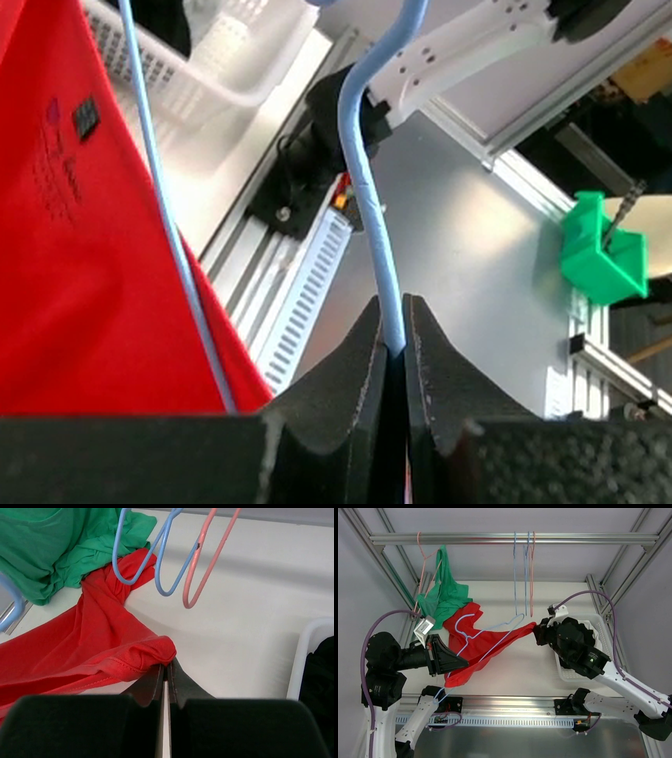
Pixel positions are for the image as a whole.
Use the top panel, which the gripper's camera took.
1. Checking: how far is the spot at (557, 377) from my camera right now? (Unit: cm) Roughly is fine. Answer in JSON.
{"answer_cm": 81}
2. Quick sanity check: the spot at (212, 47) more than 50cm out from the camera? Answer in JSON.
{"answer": true}
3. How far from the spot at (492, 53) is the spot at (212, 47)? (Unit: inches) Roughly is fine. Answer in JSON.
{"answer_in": 13}
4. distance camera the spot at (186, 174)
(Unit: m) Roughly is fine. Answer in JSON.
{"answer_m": 0.63}
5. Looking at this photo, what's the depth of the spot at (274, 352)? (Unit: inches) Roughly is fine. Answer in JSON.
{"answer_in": 23}
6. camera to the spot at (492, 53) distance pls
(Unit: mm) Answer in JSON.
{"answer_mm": 579}
